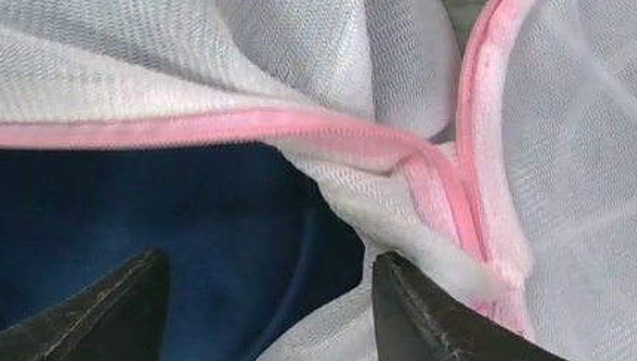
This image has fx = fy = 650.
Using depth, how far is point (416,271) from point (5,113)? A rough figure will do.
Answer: 9 centimeters
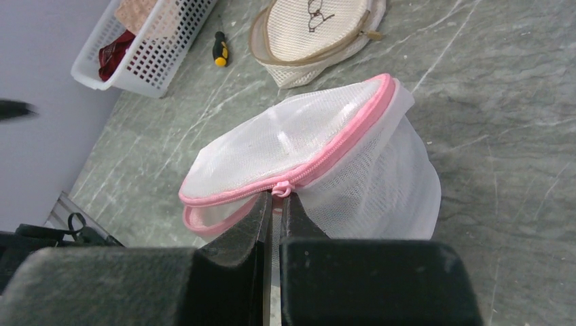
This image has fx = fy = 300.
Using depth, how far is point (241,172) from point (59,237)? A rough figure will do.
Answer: 43 centimeters
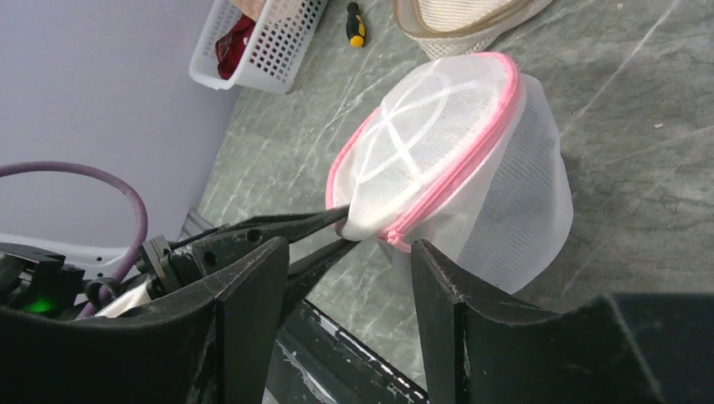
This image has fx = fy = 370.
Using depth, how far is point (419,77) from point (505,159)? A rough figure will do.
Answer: 9 centimeters
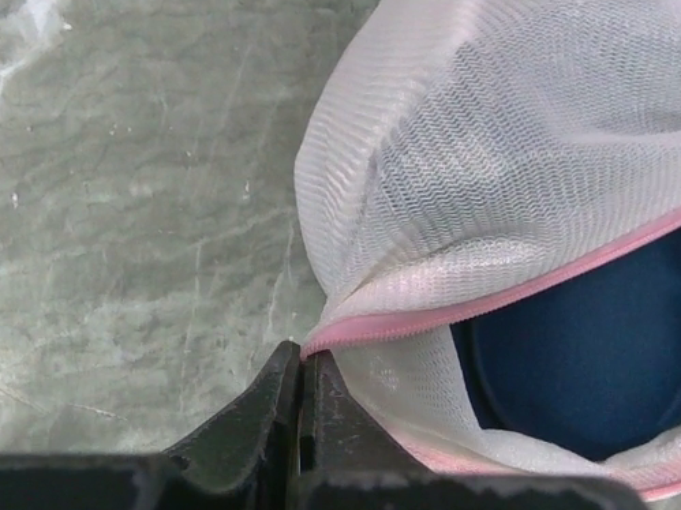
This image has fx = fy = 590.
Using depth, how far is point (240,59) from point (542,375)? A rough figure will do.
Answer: 14 centimeters
